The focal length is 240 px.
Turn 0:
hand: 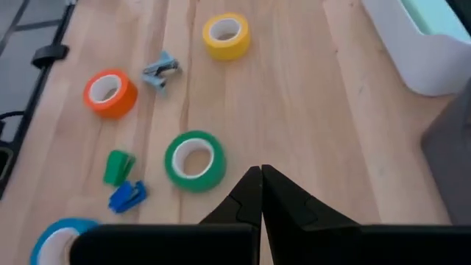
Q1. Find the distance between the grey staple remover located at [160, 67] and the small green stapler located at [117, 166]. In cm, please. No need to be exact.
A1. Looks like 13cm.

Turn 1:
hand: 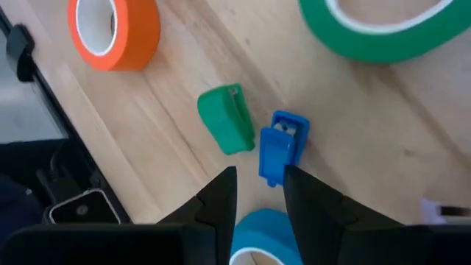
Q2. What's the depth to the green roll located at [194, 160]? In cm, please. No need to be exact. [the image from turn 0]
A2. About 27cm from the camera.

